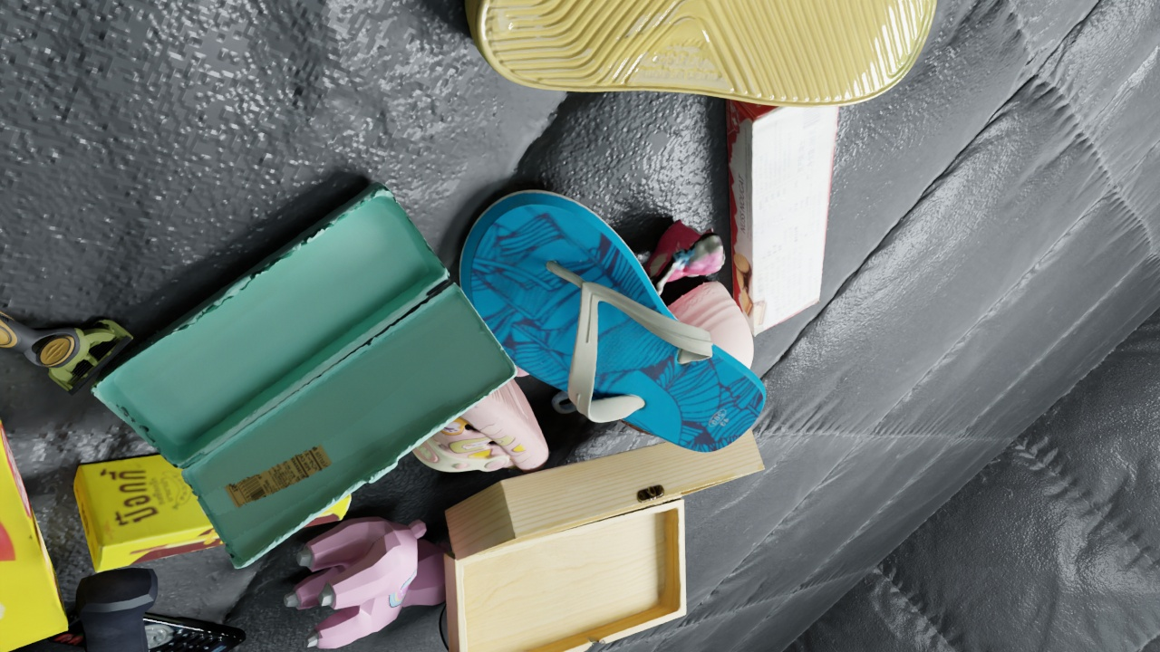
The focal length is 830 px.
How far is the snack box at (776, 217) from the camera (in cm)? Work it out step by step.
Opposite edges: (770, 106), (756, 334)
Physical size across the line of sight ≈ 18.4 cm
Apparent size = √((770 − 756)² + (334 − 106)²) = 228 px
Depth = focal length × physical size / apparent size = 830 × 18.4 / 228 = 67.0 cm
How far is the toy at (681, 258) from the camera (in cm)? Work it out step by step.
Opposite edges: (647, 268), (722, 240)
Physical size across the line of sight ≈ 6.1 cm
Apparent size = √((722 − 647)² + (268 − 240)²) = 80 px
Depth = focal length × physical size / apparent size = 830 × 6.1 / 80 = 63.3 cm
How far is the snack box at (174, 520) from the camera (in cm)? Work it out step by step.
Opposite edges: (88, 552), (352, 496)
Physical size across the line of sight ≈ 16.8 cm
Apparent size = √((352 − 88)² + (552 − 496)²) = 270 px
Depth = focal length × physical size / apparent size = 830 × 16.8 / 270 = 51.6 cm
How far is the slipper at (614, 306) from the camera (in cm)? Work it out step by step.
Opposite edges: (481, 213), (716, 450)
Physical size across the line of sight ≈ 23.3 cm
Apparent size = √((716 − 481)² + (450 − 213)²) = 334 px
Depth = focal length × physical size / apparent size = 830 × 23.3 / 334 = 57.9 cm
